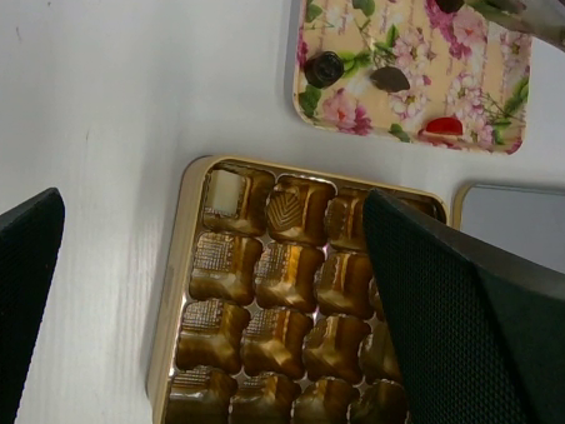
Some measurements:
Would nudging the camera leftward bring the flowered tray @ (x=465, y=66) closer to the middle of the view?
no
For someone behind the camera facing the same way, is the flowered tray @ (x=465, y=66) on their right-hand side?
yes
